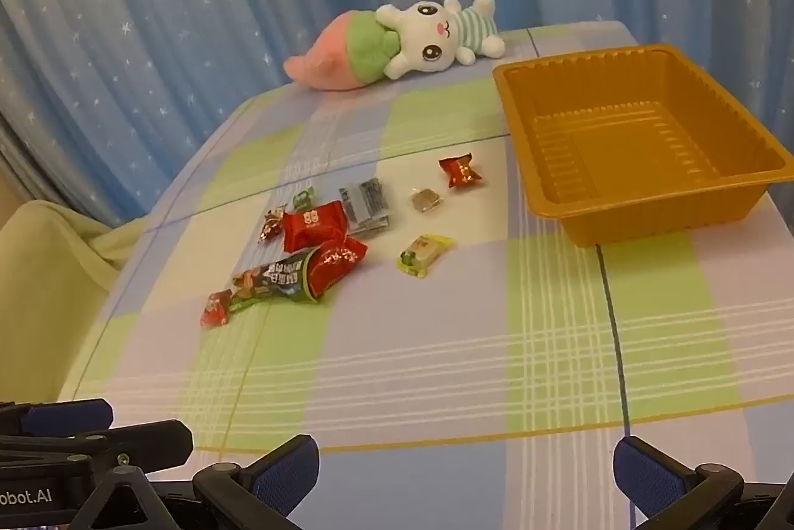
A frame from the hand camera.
Q: Tell me the width of the red candy located at <341, 254> in the real world. Report lengths in meters. Round it.
A: 0.03 meters
Q: Give me the depth of the orange tray. Report lengths in meters. Round it.
A: 0.41 meters
Q: Say the depth of the red candy located at <341, 254>. Report lengths in meters. Round it.
A: 0.38 meters
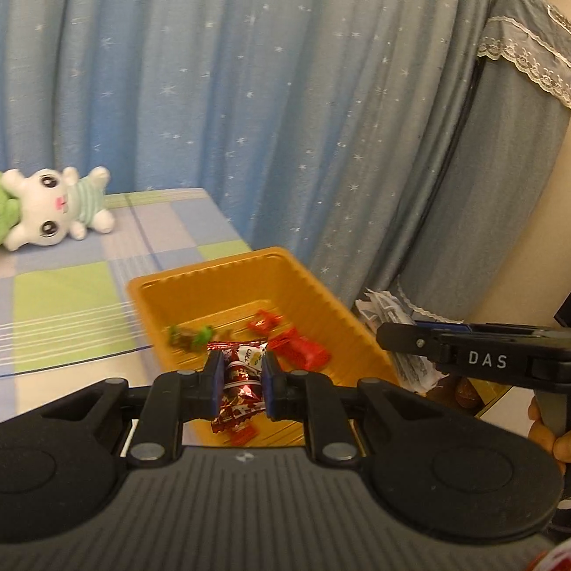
Q: Tell me the width of the small red snack packet located at <305, 353> in the real world. Report lengths in meters. Round it.
A: 0.03 meters
Q: Give me the depth of the small red snack packet located at <305, 353>. Report lengths in meters. Round it.
A: 0.35 meters
Q: Say the depth of the orange plastic tray. Report lengths in meters. Round it.
A: 0.41 meters
